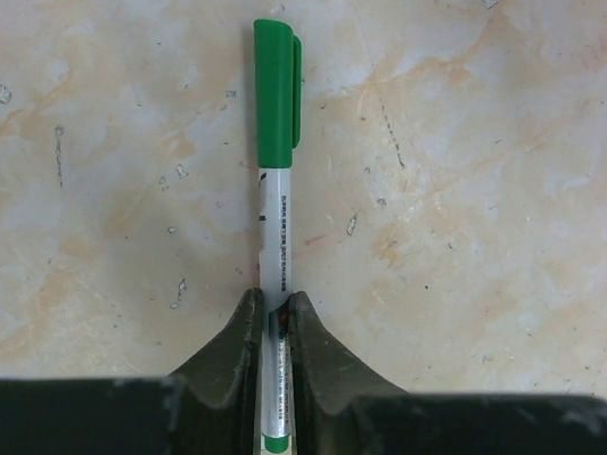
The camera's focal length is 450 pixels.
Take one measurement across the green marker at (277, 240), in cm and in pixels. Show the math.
Physical span: about 14.2 cm
Edges: (277, 22), (277, 453)
Span in the image = 453 - 22 = 431 px
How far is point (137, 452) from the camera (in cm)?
3.1
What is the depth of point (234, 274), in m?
0.150
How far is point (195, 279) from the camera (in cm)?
14.9
